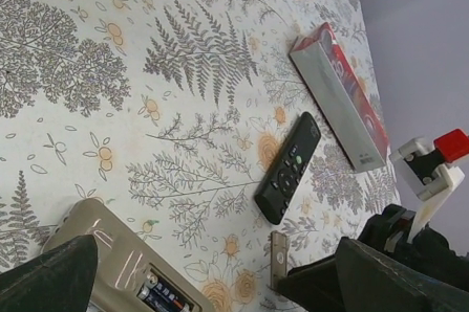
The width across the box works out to 5.9 cm.
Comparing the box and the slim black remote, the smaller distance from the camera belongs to the slim black remote.
